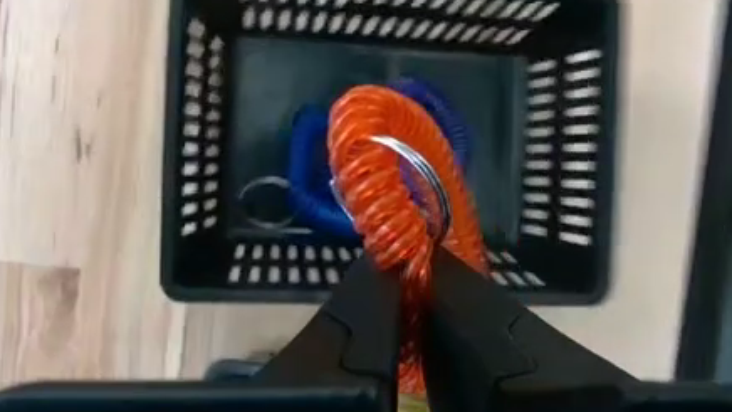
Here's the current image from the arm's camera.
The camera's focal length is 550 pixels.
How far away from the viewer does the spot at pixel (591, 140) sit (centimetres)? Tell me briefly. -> The spot at pixel (591, 140) sits 20.4 centimetres from the camera.
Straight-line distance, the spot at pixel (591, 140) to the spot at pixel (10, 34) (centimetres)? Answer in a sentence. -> The 3D distance between the spot at pixel (591, 140) and the spot at pixel (10, 34) comes to 23.2 centimetres.
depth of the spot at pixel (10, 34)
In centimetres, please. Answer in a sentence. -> The camera sees the spot at pixel (10, 34) at a depth of 21.1 centimetres.
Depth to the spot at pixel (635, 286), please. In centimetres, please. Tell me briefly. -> The spot at pixel (635, 286) sits 26.2 centimetres from the camera.
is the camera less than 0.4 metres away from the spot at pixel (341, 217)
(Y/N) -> Y.
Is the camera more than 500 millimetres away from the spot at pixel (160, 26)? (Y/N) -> N.
